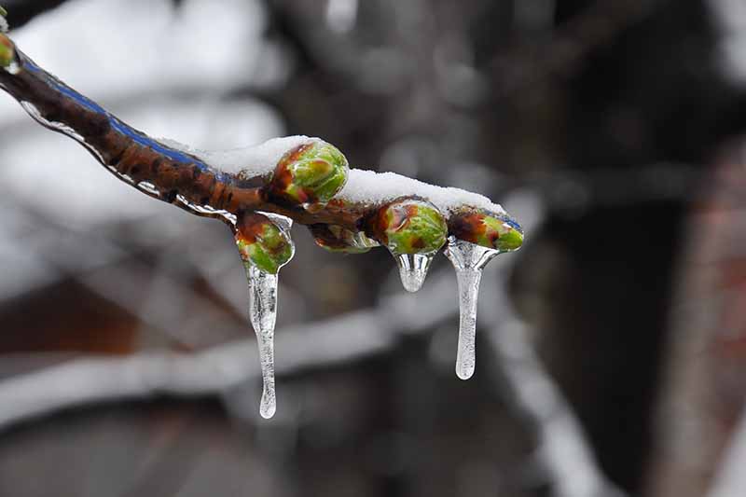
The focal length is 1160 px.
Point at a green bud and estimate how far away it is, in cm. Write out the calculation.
Position in the image: (310, 173)
Opposite edges: (269, 186), (346, 161)
Size in pixels = √((346 − 269)² + (186 − 161)²) = 81 px
Actual size ≈ 1.0 cm
Depth = focal length × actual size / size in pixels = 1160 × 1.0 / 81 = 14.3 cm
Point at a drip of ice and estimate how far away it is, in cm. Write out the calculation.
Position in the image: (265, 321)
Opposite edges: (265, 418), (267, 213)
Size in pixels = √((267 − 265)² + (418 − 213)²) = 205 px
Actual size ≈ 3.3 cm
Depth = focal length × actual size / size in pixels = 1160 × 3.3 / 205 = 18.7 cm
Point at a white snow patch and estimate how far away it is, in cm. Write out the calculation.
Position in the image: (355, 180)
Opposite edges: (162, 141), (504, 211)
Size in pixels = √((504 − 162)² + (211 − 141)²) = 349 px
Actual size ≈ 4.7 cm
Depth = focal length × actual size / size in pixels = 1160 × 4.7 / 349 = 15.6 cm
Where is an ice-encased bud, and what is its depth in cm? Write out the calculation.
Position in the image: (411, 237)
Opposite edges: (405, 199), (419, 288)
Size in pixels = √((419 − 405)² + (288 − 199)²) = 90 px
Actual size ≈ 1.2 cm
Depth = focal length × actual size / size in pixels = 1160 × 1.2 / 90 = 15.5 cm
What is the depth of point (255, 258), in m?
0.156
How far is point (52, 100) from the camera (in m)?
0.136
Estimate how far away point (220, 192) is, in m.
0.151
